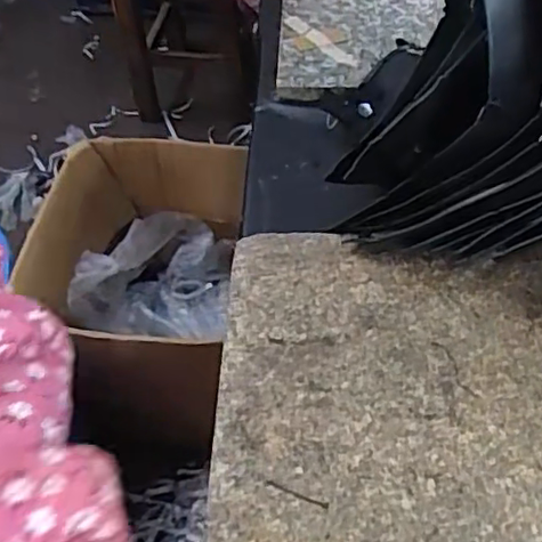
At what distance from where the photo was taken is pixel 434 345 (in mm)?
379

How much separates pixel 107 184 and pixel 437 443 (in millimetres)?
838

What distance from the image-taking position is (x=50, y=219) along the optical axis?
1131mm

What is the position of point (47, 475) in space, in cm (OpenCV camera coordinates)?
(-8.0, 7.5, 27.2)

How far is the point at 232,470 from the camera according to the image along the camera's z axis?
346 mm

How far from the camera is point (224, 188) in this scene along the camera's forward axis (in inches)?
41.72

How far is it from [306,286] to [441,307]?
0.274ft

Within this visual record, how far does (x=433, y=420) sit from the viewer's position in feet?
1.154

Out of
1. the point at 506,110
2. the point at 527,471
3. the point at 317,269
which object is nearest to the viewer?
the point at 527,471

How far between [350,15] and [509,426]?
424 mm

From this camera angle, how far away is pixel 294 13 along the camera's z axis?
0.618 meters

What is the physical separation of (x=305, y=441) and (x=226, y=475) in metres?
0.042

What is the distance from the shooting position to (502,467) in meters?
0.332

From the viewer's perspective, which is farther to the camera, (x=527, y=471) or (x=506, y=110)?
(x=506, y=110)

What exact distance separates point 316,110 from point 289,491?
1.043 ft

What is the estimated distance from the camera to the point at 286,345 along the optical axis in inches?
15.29

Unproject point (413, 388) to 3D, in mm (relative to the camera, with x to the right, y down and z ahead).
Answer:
(80, 65, 363)

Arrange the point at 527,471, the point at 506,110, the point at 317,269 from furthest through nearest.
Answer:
the point at 317,269
the point at 506,110
the point at 527,471

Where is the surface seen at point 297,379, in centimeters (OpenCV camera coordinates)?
(1.7, 5.9, 37.4)

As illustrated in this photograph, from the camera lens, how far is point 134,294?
3.672 feet

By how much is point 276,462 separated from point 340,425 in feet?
0.123
